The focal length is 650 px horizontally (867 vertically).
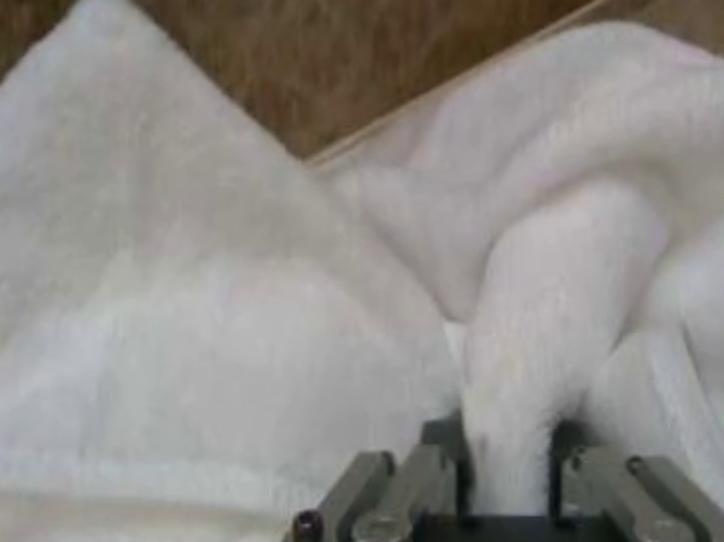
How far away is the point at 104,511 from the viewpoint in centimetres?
18.9

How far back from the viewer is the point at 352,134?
339mm

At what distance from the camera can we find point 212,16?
273mm

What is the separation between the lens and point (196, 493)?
18.6 centimetres

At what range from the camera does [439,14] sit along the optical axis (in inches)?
13.45

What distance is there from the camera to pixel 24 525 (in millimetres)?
188

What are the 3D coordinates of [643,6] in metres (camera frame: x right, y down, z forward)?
(0.194, -0.137, 0.419)

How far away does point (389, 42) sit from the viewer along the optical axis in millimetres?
331

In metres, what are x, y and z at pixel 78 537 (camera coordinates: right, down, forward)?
(-0.072, 0.052, 0.186)

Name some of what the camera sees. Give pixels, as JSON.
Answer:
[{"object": "towel", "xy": [621, 224]}]

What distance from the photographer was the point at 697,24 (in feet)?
1.32
